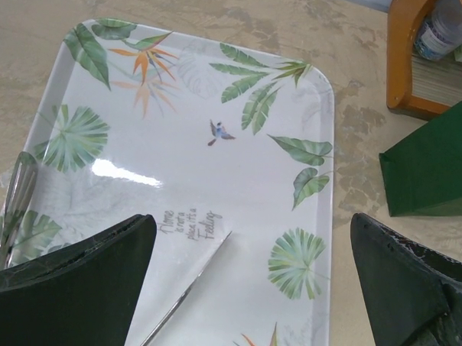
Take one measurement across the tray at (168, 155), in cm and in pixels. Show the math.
Real span ≈ 31.1 cm
Opposite edges: (18, 159), (331, 229)
Span in pixels = √((331 - 18)² + (229 - 159)²) = 321 px
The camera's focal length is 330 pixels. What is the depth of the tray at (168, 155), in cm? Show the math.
Distance = focal length × real span / span in pixels = 330 × 31.1 / 321 = 32.0 cm
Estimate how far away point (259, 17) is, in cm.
43.6
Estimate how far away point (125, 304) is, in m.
0.119
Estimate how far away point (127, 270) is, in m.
0.119
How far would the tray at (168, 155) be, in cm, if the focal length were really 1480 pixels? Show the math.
Distance = focal length × real span / span in pixels = 1480 × 31.1 / 321 = 143.4 cm
